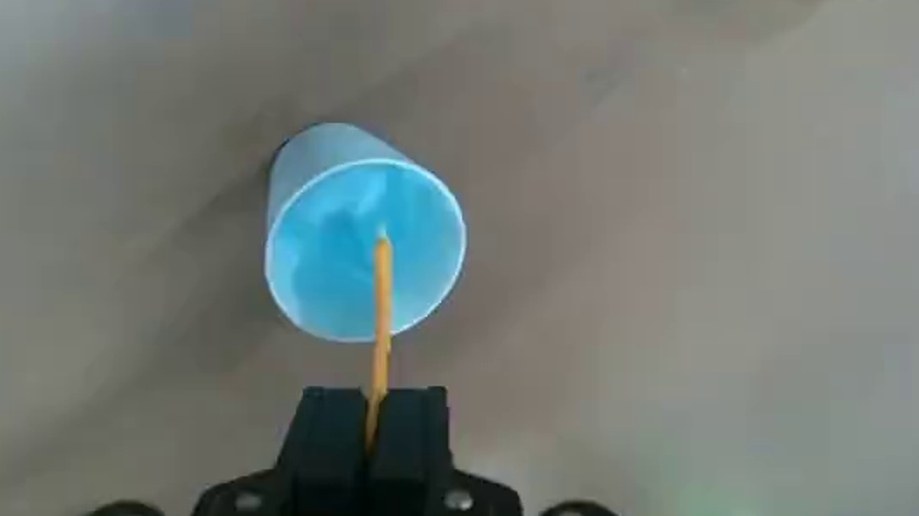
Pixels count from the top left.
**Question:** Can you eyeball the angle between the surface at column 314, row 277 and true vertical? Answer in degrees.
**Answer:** roughly 8°

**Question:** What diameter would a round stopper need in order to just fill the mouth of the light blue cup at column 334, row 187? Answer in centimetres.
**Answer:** roughly 6.9 cm

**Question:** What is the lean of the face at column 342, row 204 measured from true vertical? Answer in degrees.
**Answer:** roughly 80°

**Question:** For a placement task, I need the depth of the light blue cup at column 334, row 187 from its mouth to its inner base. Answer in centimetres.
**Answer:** roughly 7.6 cm

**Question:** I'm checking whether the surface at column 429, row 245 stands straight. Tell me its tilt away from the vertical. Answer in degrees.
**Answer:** roughly 6°

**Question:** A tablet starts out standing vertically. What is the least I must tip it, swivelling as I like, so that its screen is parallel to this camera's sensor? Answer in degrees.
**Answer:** roughly 56°

